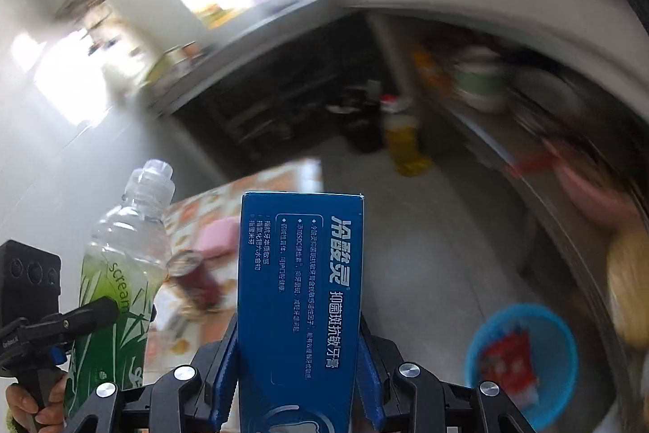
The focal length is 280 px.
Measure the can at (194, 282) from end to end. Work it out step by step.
Physical size ≈ 10.8 cm
Edges: (178, 252), (209, 308)
Apparent size = √((209 − 178)² + (308 − 252)²) = 64 px
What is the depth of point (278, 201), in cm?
10.0
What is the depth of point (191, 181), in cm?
121.4
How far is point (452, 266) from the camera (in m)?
0.772
